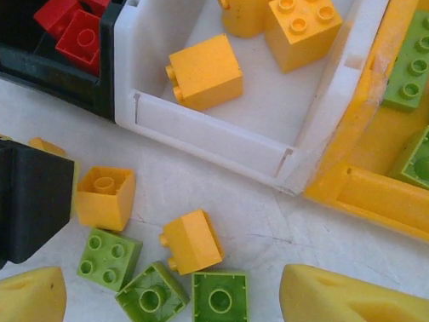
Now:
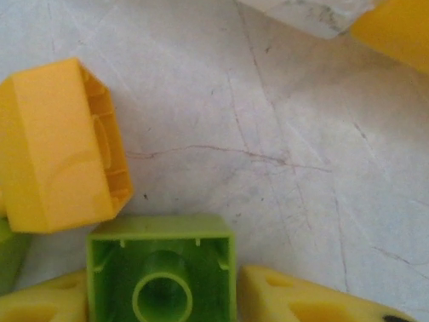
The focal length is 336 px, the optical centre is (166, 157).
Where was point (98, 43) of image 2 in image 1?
[207, 190]
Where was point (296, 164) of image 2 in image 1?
[296, 243]
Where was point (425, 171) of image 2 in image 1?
[360, 248]
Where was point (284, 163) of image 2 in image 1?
[291, 242]
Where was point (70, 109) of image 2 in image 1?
[204, 221]
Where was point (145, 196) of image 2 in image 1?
[228, 256]
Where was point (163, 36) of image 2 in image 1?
[234, 186]
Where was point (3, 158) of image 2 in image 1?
[178, 237]
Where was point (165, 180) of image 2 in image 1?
[237, 249]
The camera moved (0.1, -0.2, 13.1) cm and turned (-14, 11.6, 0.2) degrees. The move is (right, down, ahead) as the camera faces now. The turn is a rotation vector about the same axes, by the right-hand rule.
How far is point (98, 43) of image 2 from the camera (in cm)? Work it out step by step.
Same point in image 1: (207, 190)
Lens distortion: small
With the camera's turn undone = (207, 190) rotated by (14, -11.6, -0.2) degrees = (138, 107)
Shift in y = 107 − 43 = 64 px
Pixels from centre = 107 − 157 = -50 px
Depth = (focal length × move down − pixels from centre × move ahead) ÷ shift = (336 × (-0.2) − (-50) × 13.1) ÷ 64 = (-67.2 − (-655)) ÷ 64 = 587.8 ÷ 64 = 9.2 cm
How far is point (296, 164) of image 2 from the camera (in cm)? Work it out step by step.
Same point in image 1: (296, 243)
Lens distortion: small
With the camera's turn undone = (296, 243) rotated by (14, -11.6, -0.2) degrees = (220, 156)
Shift in x = 220 − 296 = -76 px
Pixels from centre = 220 − 166 = 54 px
Depth = (focal length × move right − pixels from centre × move ahead) ÷ shift = (336 × 0.1 − 54 × 13.1) ÷ (-76) = (33.6 − 707.4) ÷ (-76) = -673.8 ÷ (-76) = 8.9 cm
